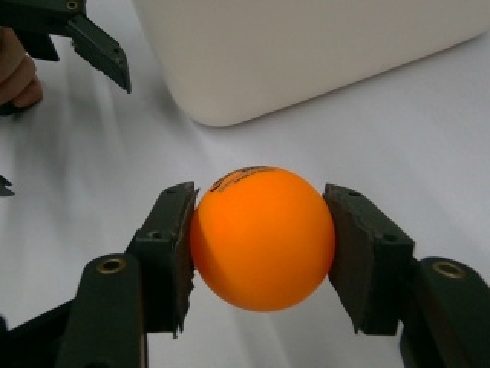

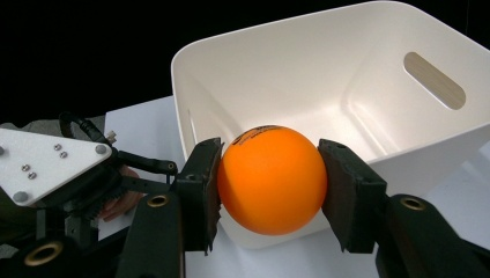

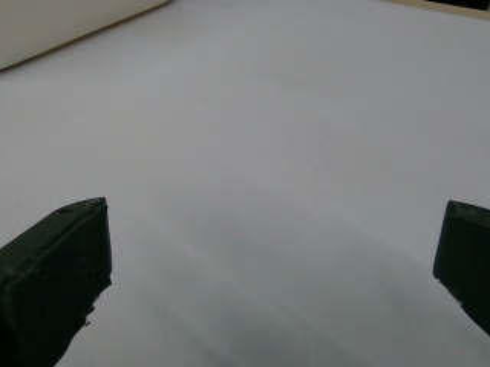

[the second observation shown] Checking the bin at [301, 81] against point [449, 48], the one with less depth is point [449, 48].
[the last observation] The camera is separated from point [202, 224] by 16.4 cm.
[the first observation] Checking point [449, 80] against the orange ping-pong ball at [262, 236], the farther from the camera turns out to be point [449, 80].
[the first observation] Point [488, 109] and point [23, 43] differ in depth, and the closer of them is point [23, 43].
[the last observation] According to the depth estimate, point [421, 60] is 26.4 cm from the camera.
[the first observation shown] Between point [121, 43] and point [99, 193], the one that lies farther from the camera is point [121, 43].
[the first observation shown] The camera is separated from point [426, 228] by 17.7 cm.
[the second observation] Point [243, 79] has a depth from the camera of 30.4 cm.
